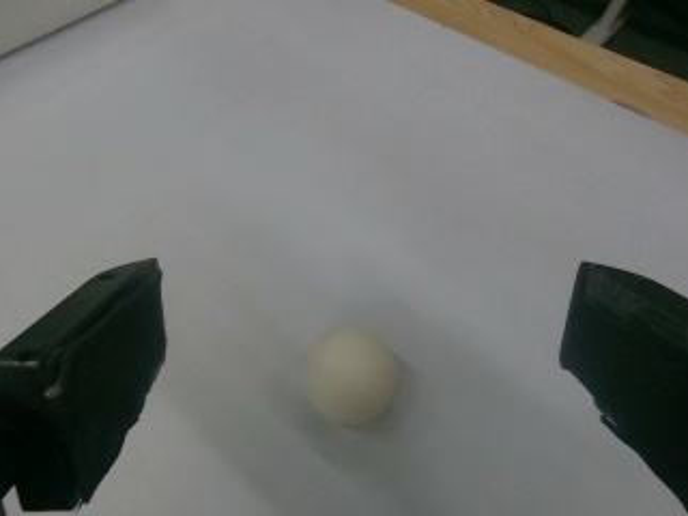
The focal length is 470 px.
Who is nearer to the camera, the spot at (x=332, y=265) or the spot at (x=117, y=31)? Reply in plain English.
The spot at (x=332, y=265) and the spot at (x=117, y=31) differ in depth, and the closer of them is the spot at (x=332, y=265).
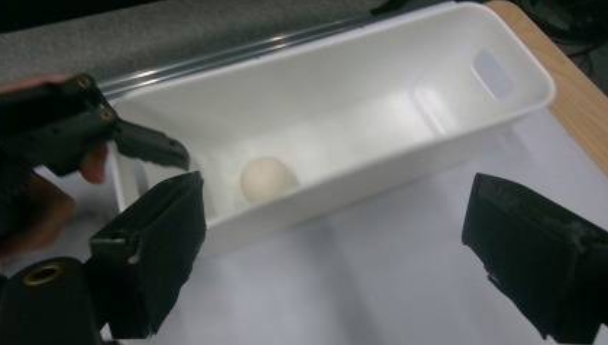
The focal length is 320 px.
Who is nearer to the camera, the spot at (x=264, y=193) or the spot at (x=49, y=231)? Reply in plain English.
The spot at (x=264, y=193) and the spot at (x=49, y=231) differ in depth, and the closer of them is the spot at (x=49, y=231).
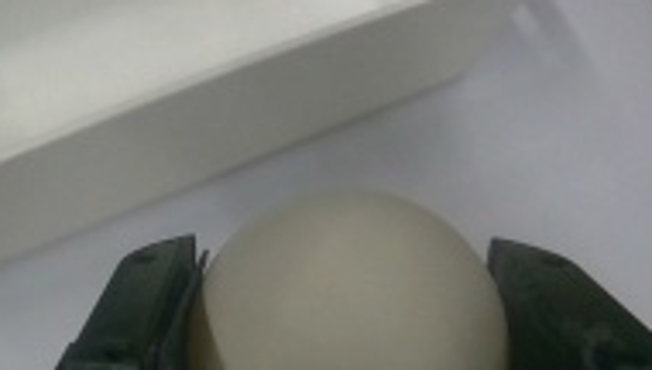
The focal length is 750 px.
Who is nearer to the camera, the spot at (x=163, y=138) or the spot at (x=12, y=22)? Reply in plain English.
The spot at (x=163, y=138) and the spot at (x=12, y=22) differ in depth, and the closer of them is the spot at (x=163, y=138).
